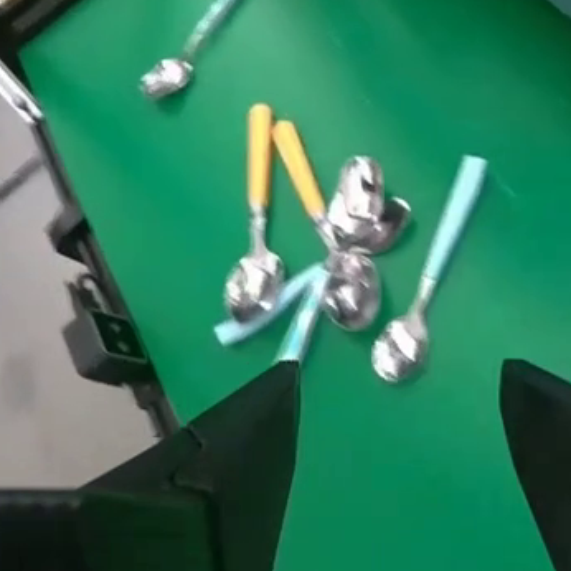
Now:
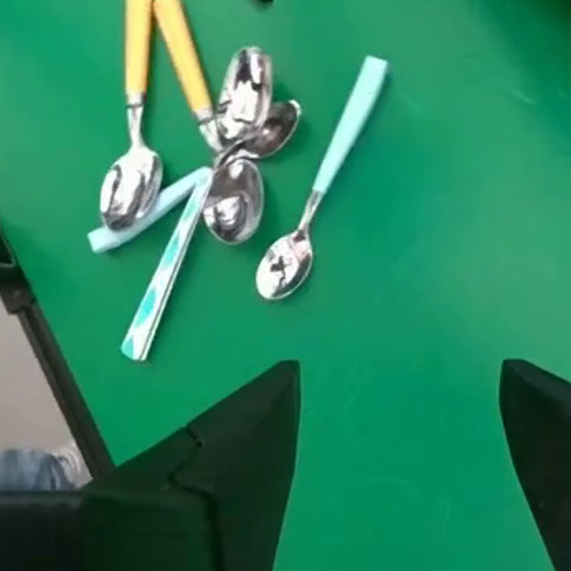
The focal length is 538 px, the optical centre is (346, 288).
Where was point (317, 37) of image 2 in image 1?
[418, 145]
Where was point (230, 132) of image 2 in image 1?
[344, 230]
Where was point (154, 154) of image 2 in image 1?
[274, 256]
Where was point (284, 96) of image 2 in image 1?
[393, 197]
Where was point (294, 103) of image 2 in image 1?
[402, 202]
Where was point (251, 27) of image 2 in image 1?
[360, 142]
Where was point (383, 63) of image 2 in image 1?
[481, 161]
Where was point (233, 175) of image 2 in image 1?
[350, 268]
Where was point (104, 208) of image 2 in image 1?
[230, 304]
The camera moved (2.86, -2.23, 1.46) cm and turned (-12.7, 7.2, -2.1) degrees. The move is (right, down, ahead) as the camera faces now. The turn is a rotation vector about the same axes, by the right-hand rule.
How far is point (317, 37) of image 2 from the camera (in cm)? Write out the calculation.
Same point in image 1: (418, 145)
Lens distortion: small
Without the rotation = (418, 145) rotated by (12.7, -7.2, 2.1) degrees = (361, 11)
Shift in x = 361 − 317 = 44 px
Pixels from centre = 361 − 346 = 15 px
Depth = (focal length × move right − pixels from centre × move ahead) / shift = (538 × 2.86 − 15 × 1.46) / 44 = (1538.68 − 21.9) / 44 = 1516.78 / 44 = 34.5 cm
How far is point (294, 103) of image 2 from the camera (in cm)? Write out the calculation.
Same point in image 1: (402, 202)
Lens distortion: small
Without the rotation = (402, 202) rotated by (12.7, -7.2, 2.1) degrees = (341, 75)
Shift in x = 341 − 294 = 47 px
Pixels from centre = 341 − 346 = -5 px
Depth = (focal length × move right − pixels from centre × move ahead) / shift = (538 × 2.86 − (-5) × 1.46) / 47 = (1538.68 − (-7.3)) / 47 = 1545.98 / 47 = 32.9 cm
